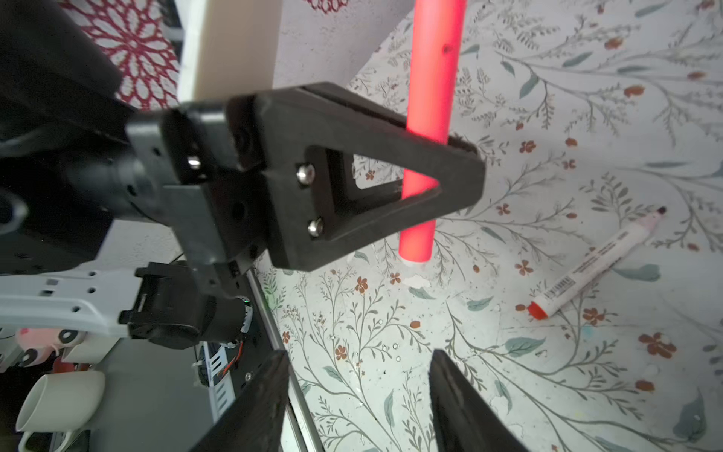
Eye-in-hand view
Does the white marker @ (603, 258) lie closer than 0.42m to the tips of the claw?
Yes.
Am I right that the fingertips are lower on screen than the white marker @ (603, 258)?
Yes.
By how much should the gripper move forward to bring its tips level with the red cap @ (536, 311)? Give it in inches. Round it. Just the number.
4
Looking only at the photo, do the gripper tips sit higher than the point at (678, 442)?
Yes.
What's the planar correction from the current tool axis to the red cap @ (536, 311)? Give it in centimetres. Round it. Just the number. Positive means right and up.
[16, -8]
